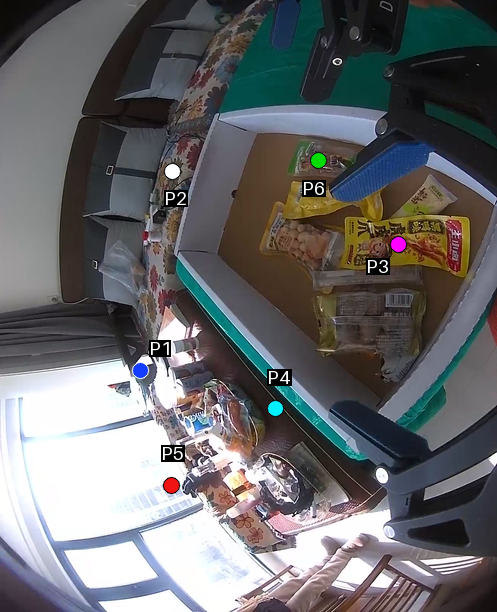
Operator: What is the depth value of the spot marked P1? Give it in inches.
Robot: 50.8 inches.
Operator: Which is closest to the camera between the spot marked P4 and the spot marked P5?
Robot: The spot marked P4.
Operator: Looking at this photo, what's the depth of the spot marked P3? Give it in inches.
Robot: 9.5 inches.
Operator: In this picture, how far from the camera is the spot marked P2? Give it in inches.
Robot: 35.5 inches.
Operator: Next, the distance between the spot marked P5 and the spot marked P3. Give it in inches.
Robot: 110.5 inches.
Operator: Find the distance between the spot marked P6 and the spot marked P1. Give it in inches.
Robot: 57.2 inches.
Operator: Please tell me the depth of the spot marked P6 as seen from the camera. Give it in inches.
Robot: 12.3 inches.
